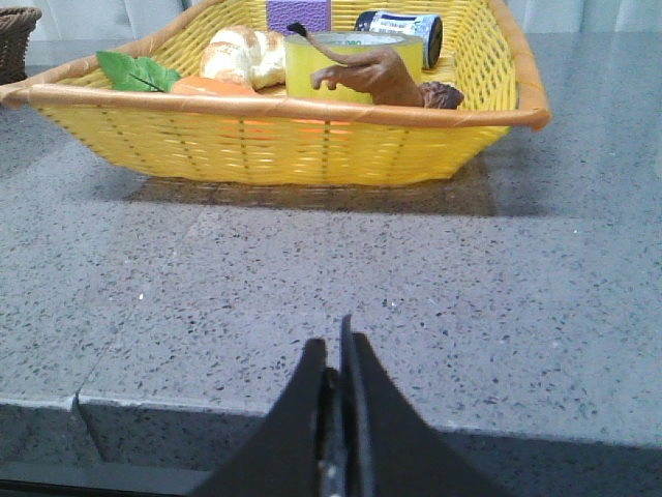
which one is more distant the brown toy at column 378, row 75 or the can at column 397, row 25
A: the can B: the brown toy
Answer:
A
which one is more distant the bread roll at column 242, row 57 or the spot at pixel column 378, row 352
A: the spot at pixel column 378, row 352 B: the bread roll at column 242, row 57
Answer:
B
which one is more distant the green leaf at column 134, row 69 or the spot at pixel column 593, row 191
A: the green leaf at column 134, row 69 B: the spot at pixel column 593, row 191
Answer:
A
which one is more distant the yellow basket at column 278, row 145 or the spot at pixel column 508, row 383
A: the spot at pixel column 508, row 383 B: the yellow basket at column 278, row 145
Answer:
B
